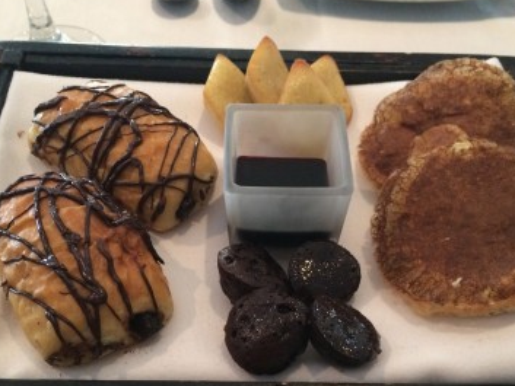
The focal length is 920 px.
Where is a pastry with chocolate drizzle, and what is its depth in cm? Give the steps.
Pixel: (76, 268)
Opposite edges: (12, 184), (133, 343)
Size in the image = sqrt((133 - 12)^2 + (343 - 184)^2) = 200 px
Real size ≈ 9.0 cm
Depth = focal length * real size / size in the image = 920 * 9.0 / 200 = 41.4 cm
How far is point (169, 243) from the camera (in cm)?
46.3
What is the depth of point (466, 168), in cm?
44.0
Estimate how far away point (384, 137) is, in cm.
48.5
